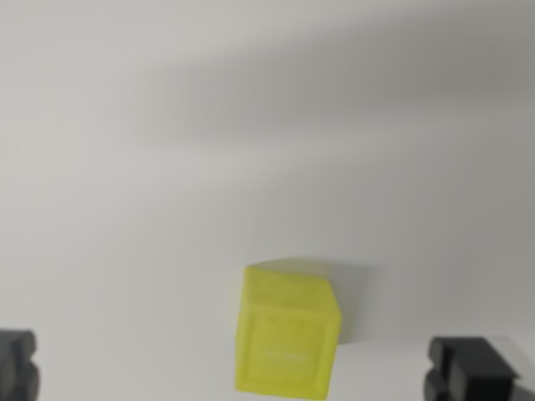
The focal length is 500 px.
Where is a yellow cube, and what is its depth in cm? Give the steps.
Location: (291, 318)
Edges: (280, 395), (296, 274)
Size in pixels = √((296 - 280)² + (395 - 274)²) = 122 px
Actual size ≈ 7.3 cm
Depth = focal length · actual size / size in pixels = 500 · 7.3 / 122 = 29.9 cm
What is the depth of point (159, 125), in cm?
29.8
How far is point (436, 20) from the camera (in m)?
0.28
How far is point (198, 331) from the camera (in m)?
0.34
